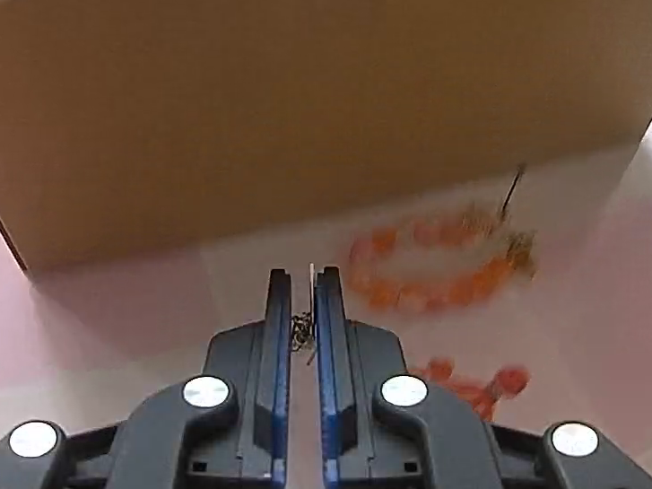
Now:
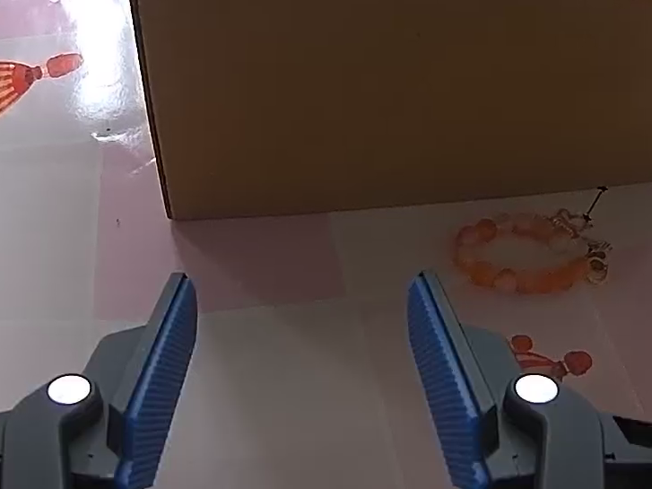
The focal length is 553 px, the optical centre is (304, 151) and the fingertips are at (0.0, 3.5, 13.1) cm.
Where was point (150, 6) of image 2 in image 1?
out of view
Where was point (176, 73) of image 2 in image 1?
out of view
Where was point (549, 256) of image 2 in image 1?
[464, 260]
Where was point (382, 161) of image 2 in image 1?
[238, 183]
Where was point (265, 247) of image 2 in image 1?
[128, 293]
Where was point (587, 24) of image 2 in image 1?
out of view
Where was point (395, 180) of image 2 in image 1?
[262, 201]
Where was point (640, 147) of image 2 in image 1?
[557, 117]
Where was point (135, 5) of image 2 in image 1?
out of view
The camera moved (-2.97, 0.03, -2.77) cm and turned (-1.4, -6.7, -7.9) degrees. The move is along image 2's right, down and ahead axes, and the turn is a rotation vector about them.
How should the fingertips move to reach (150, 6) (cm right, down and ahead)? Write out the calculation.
Match in image 1: out of view, so can't triangulate
Depth ≈ 14.6 cm
Right of the camera ≈ -4.3 cm
Down from the camera ≈ -4.0 cm
Offset = (right, down, depth) − fingertips = (-4.3, -4.0, 14.6) − (0.0, 3.5, 13.1) = (-4.3, -7.5, 1.5) cm
Would the fingertips close on that exact spot? no
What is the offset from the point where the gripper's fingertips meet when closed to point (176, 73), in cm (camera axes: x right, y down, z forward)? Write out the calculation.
Match in image 1: out of view, so can't triangulate
Depth ≈ 16.5 cm
Right of the camera = (x − centre x) × depth ÷ focal length = (176 − 304) × 16.5 ÷ 553 = -3.8 cm
Down from the camera = (y − centre y) × depth ÷ focal length = (73 − 151) × 16.5 ÷ 553 = -2.3 cm
Offset = (right, down, depth) − fingertips = (-3.8, -2.3, 16.5) − (0.0, 3.5, 13.1) = (-3.8, -5.8, 3.4) cm
Would the fingertips close on that exact spot? no
